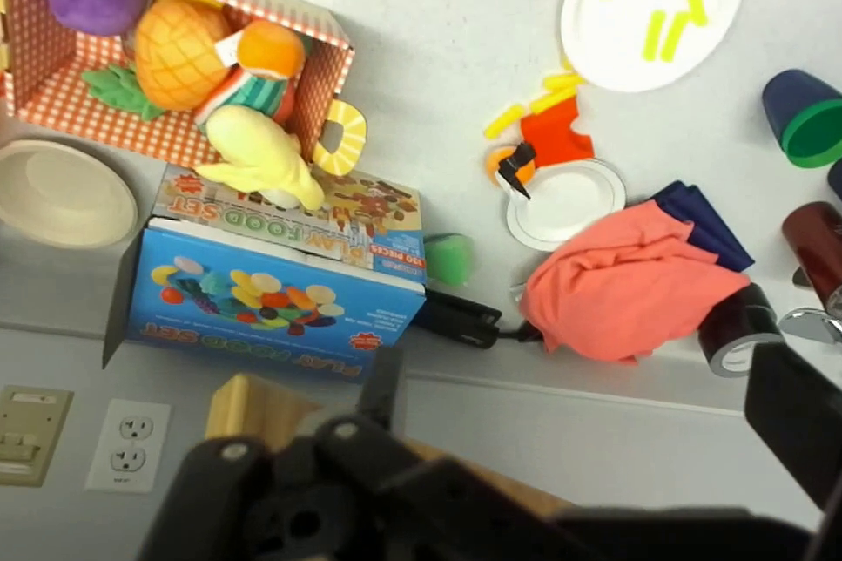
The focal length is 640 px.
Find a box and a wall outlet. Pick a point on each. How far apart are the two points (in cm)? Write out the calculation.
Box: pixel (226, 288), depth ≈ 64.1 cm
Wall outlet: pixel (134, 428), depth ≈ 74.4 cm
Offset in the image plane ≈ 21.7 cm
Depth offset = 74.4 - 64.1 = 10.3 cm
Distance = sqrt(offset in the image plane^2 + depth offset^2) = sqrt(21.7^2 + 10.3^2) = 24.0 cm
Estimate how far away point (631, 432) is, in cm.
99.7
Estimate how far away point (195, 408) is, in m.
0.784
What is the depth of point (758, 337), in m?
0.933
